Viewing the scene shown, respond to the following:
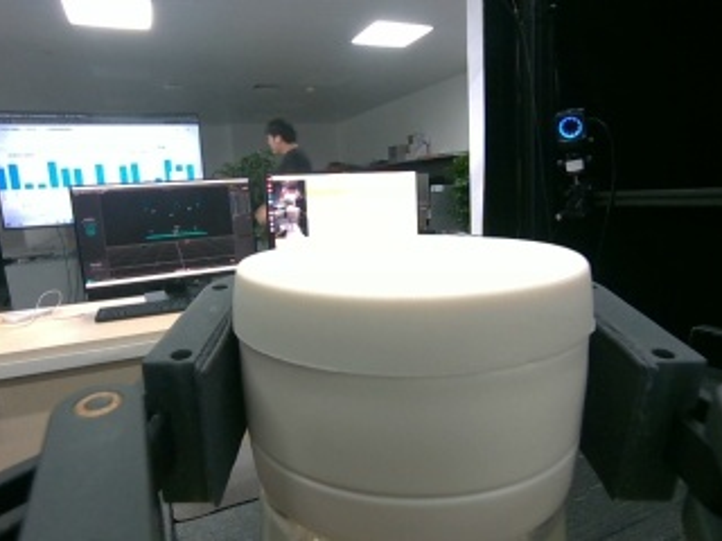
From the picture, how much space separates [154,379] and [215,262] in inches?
66.79

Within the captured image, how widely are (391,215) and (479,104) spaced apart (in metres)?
0.579

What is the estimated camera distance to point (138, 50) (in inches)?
149.24

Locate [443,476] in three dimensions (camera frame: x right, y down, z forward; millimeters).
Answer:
(11, 28, 65)

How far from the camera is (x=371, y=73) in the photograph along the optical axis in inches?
188.54

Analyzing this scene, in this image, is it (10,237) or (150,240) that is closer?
(150,240)

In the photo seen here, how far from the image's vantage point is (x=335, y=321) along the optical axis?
0.063 meters

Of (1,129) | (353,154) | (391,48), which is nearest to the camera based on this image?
(1,129)

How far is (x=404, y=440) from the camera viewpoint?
2.52 inches

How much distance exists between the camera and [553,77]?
1.225m

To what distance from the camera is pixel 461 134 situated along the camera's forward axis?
192.57 inches

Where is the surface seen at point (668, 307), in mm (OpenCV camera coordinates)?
(685, 83, 1085)

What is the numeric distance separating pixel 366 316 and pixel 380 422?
1.4 cm

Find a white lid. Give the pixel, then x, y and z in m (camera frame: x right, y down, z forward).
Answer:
(414,327), at (0.007, 0.007, 0.061)

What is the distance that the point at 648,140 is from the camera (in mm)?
1043

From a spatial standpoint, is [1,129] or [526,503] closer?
[526,503]

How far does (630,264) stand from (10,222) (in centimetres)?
372.2

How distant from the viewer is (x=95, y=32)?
343.0cm
